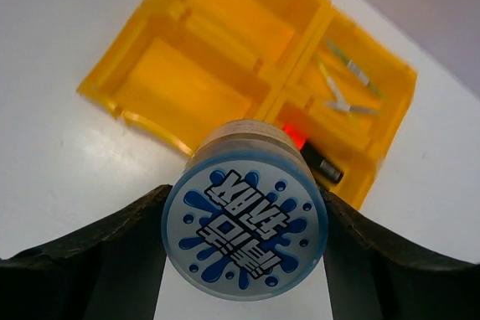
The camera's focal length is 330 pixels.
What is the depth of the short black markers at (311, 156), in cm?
43.7
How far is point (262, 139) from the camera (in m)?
0.130
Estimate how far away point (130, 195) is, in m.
0.375
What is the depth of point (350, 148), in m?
0.389
